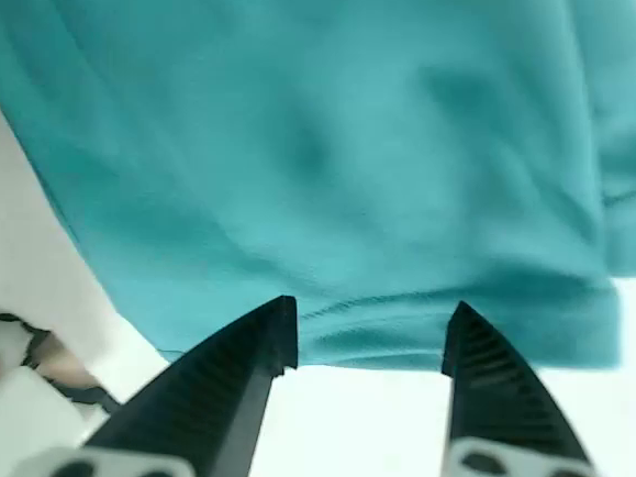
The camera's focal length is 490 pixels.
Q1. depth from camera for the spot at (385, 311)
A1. 17.3cm

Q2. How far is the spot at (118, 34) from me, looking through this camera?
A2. 14.5cm

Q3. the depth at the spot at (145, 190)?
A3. 17.3cm

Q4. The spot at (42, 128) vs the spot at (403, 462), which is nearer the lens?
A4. the spot at (42, 128)

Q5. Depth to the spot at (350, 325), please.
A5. 18.1cm

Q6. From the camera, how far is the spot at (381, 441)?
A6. 22.2cm

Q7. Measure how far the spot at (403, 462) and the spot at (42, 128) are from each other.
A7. 20.1cm

